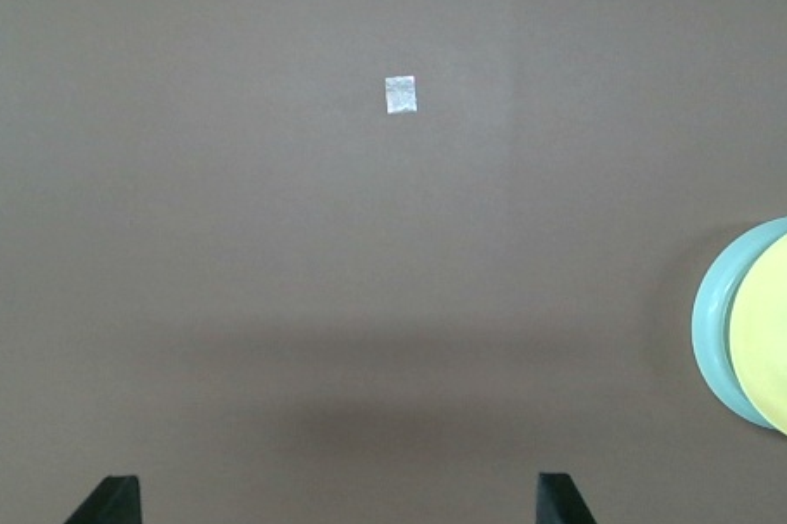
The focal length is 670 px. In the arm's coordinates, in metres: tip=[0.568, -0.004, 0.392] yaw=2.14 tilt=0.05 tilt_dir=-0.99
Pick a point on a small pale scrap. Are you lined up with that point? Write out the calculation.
Small pale scrap: pixel (400, 85)
Going straight down, the gripper lands at: (392, 268)
Offset right in the image: about 0.009 m
Offset up in the image: about 0.149 m
Image right, in the arm's axes = (cos(yaw), sin(yaw)) = (cos(2.14), sin(2.14)) = (-0.539, 0.842)
Image up, in the arm's axes = (-sin(yaw), cos(yaw)) = (-0.842, -0.539)
Move = offset right * image right + offset up * image up = 0.009 * (-0.539, 0.842) + 0.149 * (-0.842, -0.539) = (-0.130, -0.073) m
Target = tip + move = (0.568, -0.004) + (-0.130, -0.073) = (0.438, -0.077) m
Distance to move = sqrt((-0.130)^2 + (-0.073)^2) = 0.149 m
Lined up (within 0.02 m)? 0.149 >= 0.02, so no
